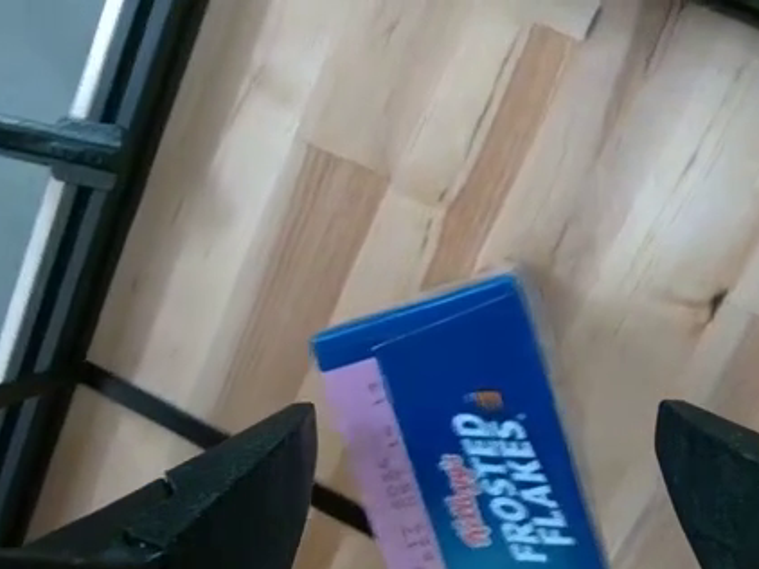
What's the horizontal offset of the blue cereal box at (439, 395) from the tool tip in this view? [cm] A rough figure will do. Left: 1 cm
